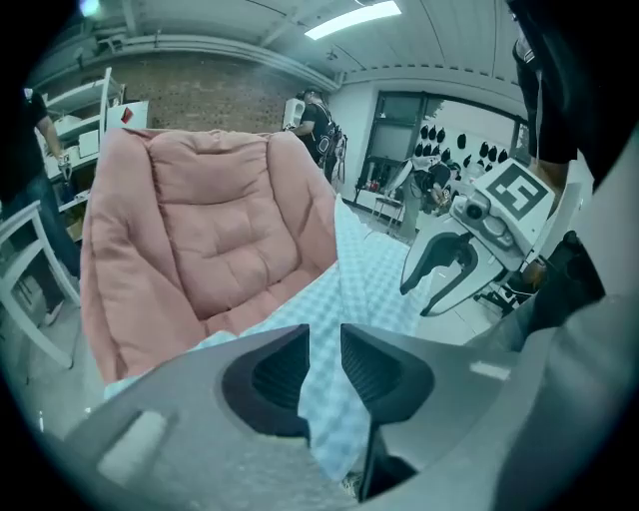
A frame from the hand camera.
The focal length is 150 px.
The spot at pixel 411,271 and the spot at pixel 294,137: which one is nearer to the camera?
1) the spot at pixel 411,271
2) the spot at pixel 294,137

1

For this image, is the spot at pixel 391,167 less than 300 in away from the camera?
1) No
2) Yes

2

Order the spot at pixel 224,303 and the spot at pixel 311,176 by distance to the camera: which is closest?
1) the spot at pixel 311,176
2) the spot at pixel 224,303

2

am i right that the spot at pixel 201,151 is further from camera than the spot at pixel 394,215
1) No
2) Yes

1

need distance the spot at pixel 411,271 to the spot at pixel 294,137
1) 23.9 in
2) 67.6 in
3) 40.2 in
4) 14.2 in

1

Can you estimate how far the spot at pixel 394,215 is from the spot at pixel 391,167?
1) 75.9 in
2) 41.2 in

2

